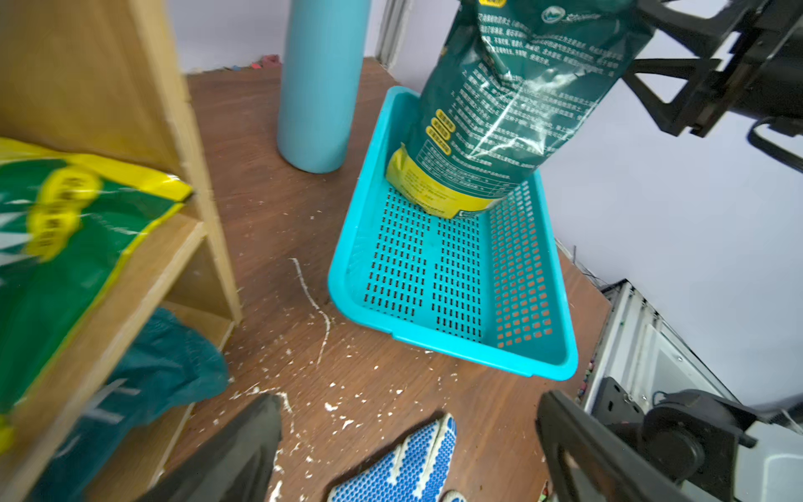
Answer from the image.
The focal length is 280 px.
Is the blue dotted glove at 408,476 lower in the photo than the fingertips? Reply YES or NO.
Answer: YES
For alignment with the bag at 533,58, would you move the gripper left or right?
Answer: right
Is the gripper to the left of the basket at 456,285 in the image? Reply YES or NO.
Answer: YES
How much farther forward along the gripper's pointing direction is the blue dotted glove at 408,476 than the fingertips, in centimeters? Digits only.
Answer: 8.1
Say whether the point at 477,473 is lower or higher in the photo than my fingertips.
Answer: lower
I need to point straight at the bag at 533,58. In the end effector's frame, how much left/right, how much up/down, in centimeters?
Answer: right: 12.8, up: 11.7
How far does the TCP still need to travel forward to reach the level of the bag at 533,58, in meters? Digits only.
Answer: 0.266
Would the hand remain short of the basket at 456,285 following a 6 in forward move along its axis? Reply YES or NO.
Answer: YES
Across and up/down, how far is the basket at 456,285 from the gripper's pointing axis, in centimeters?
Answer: right: 7.5, down: 14.3
